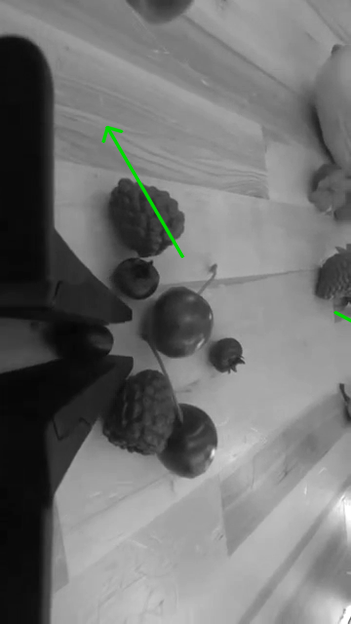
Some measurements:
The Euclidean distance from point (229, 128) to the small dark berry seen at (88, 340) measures 14 cm.
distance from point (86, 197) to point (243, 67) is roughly 14 cm
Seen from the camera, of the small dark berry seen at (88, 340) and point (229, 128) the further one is point (229, 128).
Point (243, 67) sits 17 cm from the camera.
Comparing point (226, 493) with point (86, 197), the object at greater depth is point (226, 493).
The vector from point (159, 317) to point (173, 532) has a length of 9 cm.
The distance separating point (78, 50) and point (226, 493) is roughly 19 cm.
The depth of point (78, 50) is 11 cm.
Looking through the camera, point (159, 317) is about 11 cm away.
